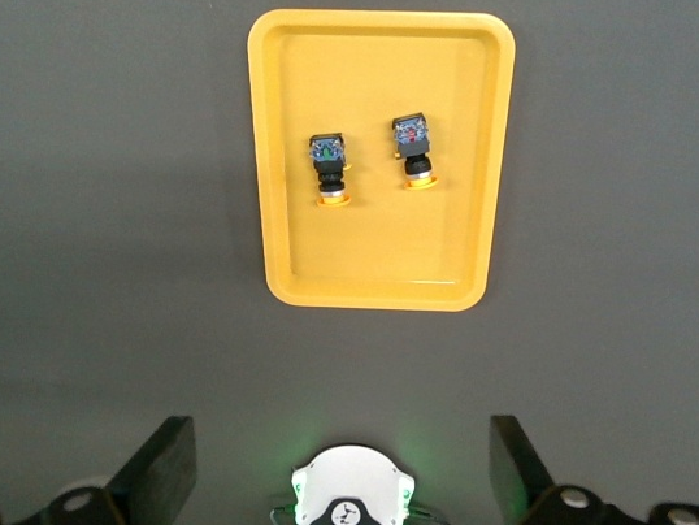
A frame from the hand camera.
Do you see a yellow tray anywhere? Return JSON.
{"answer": true}
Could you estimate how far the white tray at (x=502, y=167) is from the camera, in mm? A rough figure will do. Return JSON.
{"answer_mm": null}
